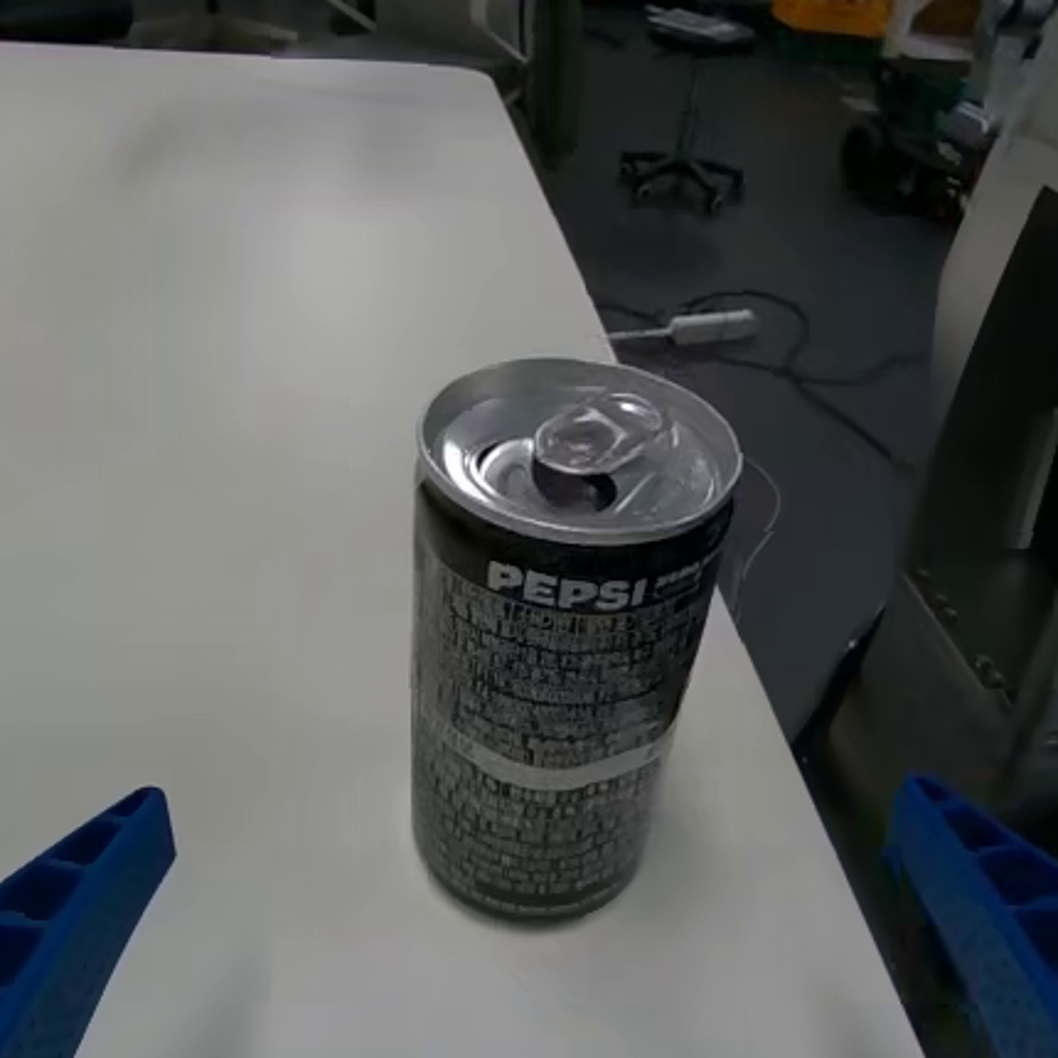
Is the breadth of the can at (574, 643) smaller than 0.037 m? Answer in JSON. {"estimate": false}
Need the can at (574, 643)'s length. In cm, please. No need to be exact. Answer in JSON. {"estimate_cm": 11}
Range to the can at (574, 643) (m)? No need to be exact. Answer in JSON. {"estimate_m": 0.15}
